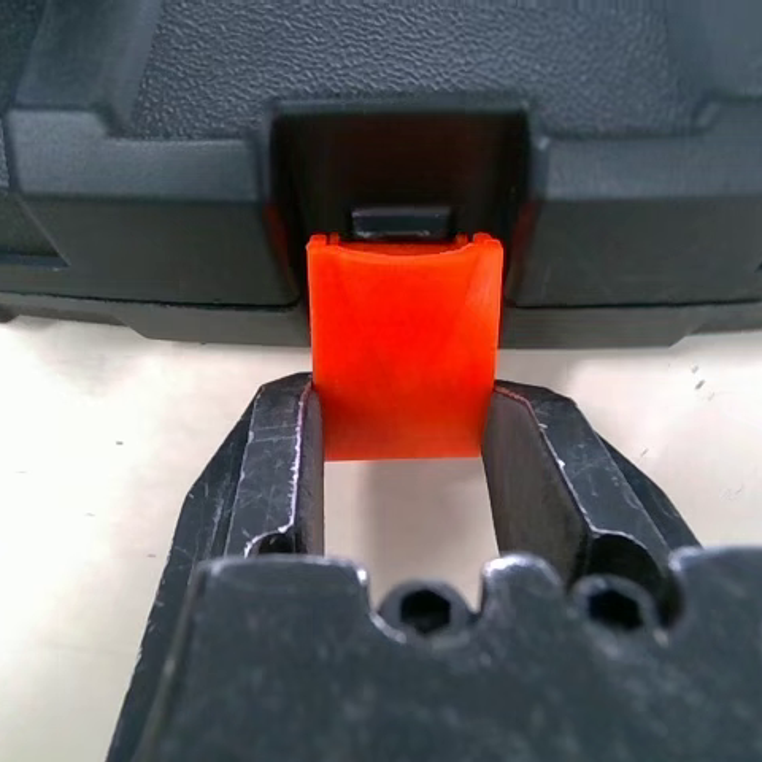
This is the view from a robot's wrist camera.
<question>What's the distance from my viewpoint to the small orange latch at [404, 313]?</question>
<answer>around 0.087 m</answer>
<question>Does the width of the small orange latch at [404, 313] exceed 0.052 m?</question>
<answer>no</answer>
